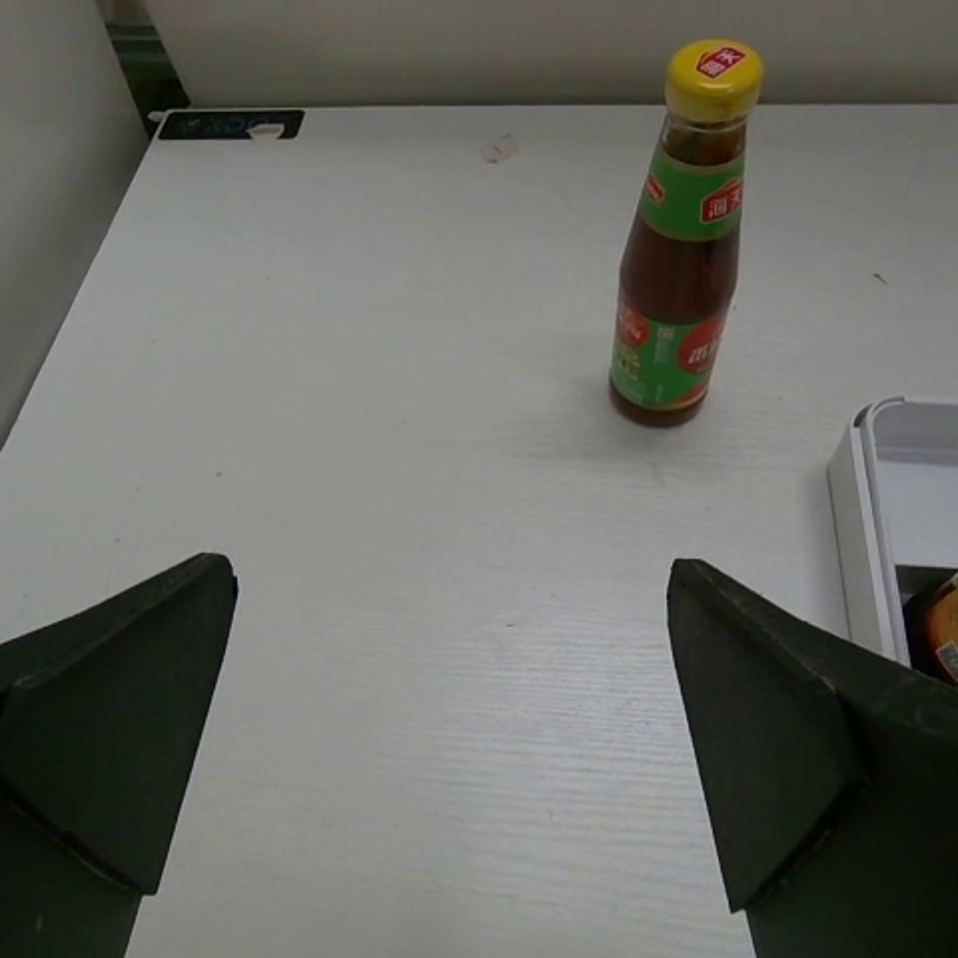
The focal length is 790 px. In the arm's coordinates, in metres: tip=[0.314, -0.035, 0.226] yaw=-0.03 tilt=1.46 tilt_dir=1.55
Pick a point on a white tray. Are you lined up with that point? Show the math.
White tray: pixel (931, 478)
Going straight down, the gripper lands at: (487, 801)
Offset right in the image: about 0.220 m
Offset up in the image: about 0.146 m
Image right, in the arm's axes = (cos(yaw), sin(yaw)) = (cos(-0.03), sin(-0.03)) = (1.000, -0.030)
Image up, in the arm's axes = (-sin(yaw), cos(yaw)) = (0.030, 1.000)
Move = offset right * image right + offset up * image up = 0.220 * (1.000, -0.030) + 0.146 * (0.030, 1.000) = (0.224, 0.139) m
Target = tip + move = (0.314, -0.035) + (0.224, 0.139) = (0.538, 0.104) m
Distance to move = sqrt(0.224^2 + 0.139^2) = 0.264 m
Lined up (within 0.02 m)? 0.264 >= 0.02, so no
